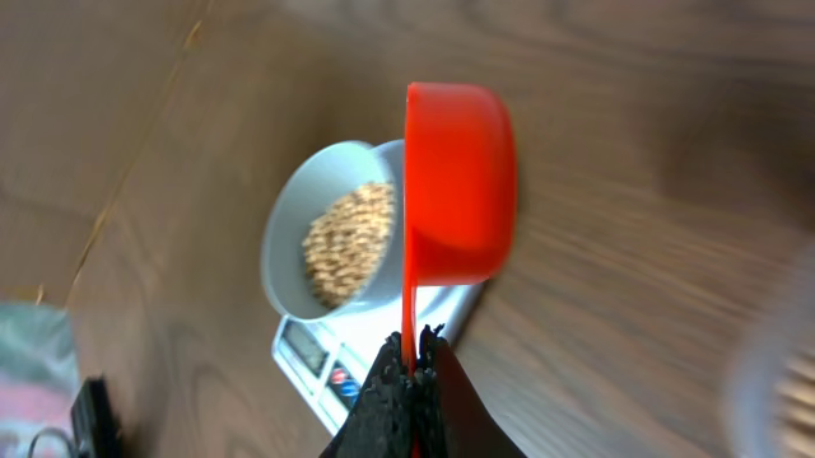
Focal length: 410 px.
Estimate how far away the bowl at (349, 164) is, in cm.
28.1
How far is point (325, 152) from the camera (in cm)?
28.8
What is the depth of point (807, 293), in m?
0.180
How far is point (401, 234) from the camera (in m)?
0.239
